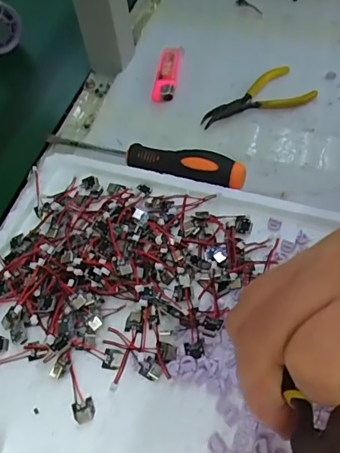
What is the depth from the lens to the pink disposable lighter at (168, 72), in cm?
45.4
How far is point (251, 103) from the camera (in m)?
0.426
